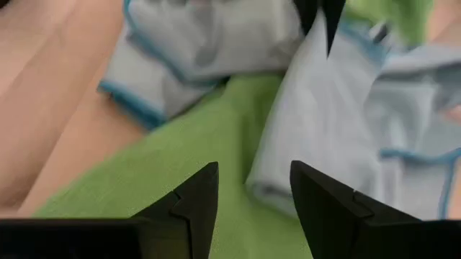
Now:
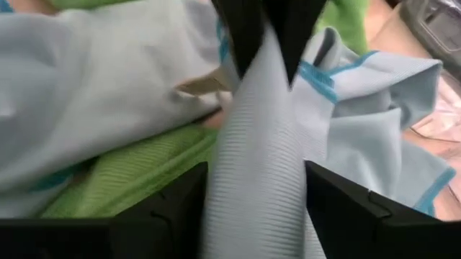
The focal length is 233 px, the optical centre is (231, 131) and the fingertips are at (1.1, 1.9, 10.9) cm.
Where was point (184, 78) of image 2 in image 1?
[277, 37]
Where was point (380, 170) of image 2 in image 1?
[407, 126]
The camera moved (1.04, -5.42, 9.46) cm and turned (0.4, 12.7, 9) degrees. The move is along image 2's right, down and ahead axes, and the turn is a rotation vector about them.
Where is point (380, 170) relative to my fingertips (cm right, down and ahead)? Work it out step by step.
Match in image 1: (407, 126)
Lens distortion: small
Without the rotation = (407, 126) rotated by (-0.4, -12.7, -9) degrees = (334, 108)
Disparity in y = 108 - 170 = -62 px
Pixels from centre = 108 - 131 = -23 px
Depth = (focal length * move down - pixels from centre * move ahead) / disparity = (233 * (-5.42) - (-23) * 9.46) / (-62) = (-1262.86 - (-217.58)) / (-62) = -1045.28 / (-62) = 16.9 cm
Right of the camera = (x - centre x) * depth / focal length = (380 - 231) * 16.9 / 233 = 10.8 cm
Down from the camera = (y - centre y) * depth / focal length = (170 - 131) * 16.9 / 233 = 2.8 cm
From the fingertips = (right, down, depth) - fingertips = (10.8, 2.8, 16.9) - (1.1, 1.9, 10.9) = (9.7, 0.9, 6.0) cm
Would closing now pinch that exact spot? no
